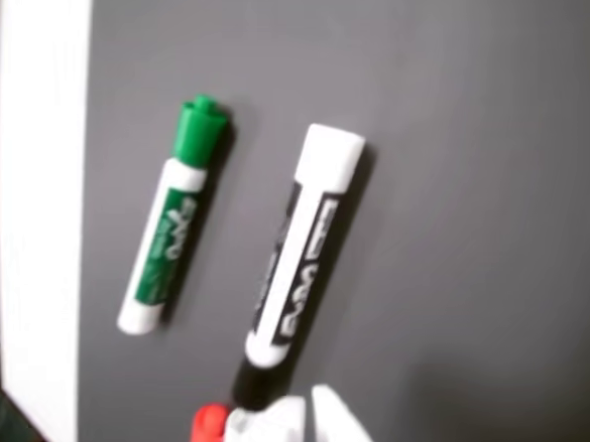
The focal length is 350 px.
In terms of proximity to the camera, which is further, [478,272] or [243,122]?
[243,122]

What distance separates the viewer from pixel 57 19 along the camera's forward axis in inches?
8.14

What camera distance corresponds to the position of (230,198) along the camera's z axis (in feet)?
0.517

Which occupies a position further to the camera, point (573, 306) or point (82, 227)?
point (82, 227)

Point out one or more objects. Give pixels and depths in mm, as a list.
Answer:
- green marker [170,218]: 156 mm
- black marker [297,259]: 123 mm

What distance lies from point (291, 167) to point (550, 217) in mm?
85

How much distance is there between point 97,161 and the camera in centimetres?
20.5

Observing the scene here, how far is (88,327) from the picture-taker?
0.236 metres

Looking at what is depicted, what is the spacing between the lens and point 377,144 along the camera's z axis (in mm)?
121

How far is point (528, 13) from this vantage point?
0.316 ft

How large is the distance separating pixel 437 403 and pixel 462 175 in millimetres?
79

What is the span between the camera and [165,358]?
19.7 cm

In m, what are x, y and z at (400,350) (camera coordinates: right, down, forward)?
(0.038, 0.047, 0.128)

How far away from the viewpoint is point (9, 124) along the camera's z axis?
25.6 cm

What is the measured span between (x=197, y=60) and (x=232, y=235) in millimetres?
80

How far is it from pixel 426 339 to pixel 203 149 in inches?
4.46

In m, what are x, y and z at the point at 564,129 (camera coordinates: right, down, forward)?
(0.072, -0.025, 0.096)

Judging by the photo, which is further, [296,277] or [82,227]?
[82,227]
